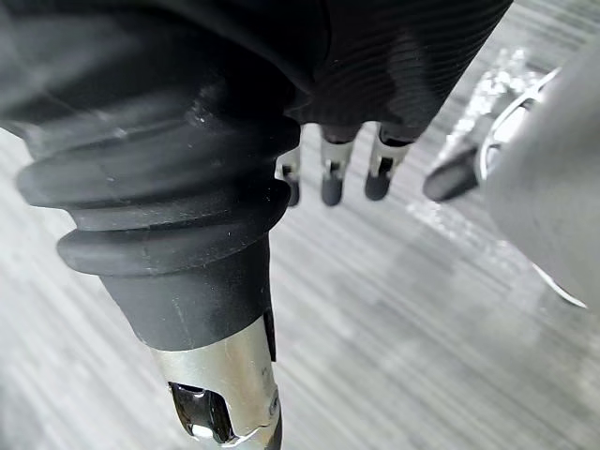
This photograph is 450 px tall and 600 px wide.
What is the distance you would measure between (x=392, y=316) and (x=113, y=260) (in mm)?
638

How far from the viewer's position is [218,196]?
6.3cm

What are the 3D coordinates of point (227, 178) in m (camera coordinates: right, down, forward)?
(-0.014, -0.013, 0.061)

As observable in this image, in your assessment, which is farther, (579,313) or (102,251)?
(579,313)

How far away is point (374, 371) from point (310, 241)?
331 millimetres

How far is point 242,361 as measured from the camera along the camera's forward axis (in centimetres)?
8.3

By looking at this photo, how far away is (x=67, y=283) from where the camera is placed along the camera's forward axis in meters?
1.014

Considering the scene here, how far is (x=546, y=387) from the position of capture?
0.541m

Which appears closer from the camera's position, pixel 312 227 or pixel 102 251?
pixel 102 251

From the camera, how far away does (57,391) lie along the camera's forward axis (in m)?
1.183

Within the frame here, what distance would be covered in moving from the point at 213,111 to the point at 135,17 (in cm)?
1.7

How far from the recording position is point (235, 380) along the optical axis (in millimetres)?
84

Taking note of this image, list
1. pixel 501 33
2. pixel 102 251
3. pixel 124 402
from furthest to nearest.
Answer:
pixel 124 402, pixel 501 33, pixel 102 251

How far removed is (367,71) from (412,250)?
0.567 m

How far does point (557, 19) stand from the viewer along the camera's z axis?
0.471 m

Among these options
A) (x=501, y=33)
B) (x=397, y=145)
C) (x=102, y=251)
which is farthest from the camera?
(x=501, y=33)

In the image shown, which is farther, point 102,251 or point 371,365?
point 371,365

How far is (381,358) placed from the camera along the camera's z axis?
0.644 m

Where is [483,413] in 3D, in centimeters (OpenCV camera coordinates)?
(39.2, 36.3, 58.5)

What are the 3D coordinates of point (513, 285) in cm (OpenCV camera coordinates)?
(42.1, 9.1, 54.5)

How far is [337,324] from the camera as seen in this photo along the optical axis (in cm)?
67.0

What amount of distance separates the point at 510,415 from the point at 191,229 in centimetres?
77.2

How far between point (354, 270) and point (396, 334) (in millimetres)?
164
